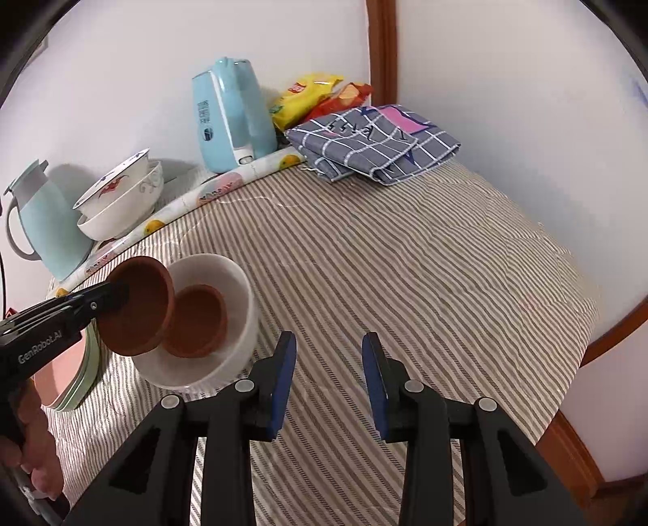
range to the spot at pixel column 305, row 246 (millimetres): 282
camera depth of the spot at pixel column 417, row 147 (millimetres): 384
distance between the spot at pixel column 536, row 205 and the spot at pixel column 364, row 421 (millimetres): 524
